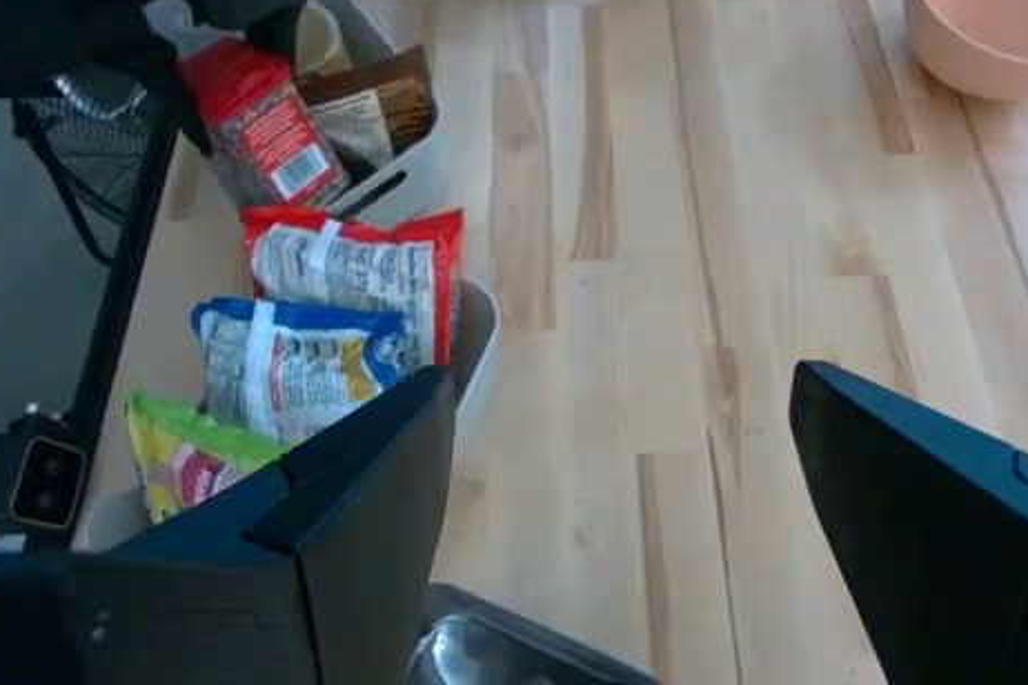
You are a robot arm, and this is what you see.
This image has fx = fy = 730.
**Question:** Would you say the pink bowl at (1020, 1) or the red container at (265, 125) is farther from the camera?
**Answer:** The more distant is the pink bowl.

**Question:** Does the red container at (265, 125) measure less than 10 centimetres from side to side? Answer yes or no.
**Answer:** Yes

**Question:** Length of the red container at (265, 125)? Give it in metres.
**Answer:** Roughly 0.087 metres.

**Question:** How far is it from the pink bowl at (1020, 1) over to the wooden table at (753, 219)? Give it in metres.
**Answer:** Around 0.276 metres, point to point.

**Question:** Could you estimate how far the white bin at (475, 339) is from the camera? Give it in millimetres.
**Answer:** About 400 millimetres.

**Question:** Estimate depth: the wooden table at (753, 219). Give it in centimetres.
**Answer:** Estimated at 49.8 centimetres.

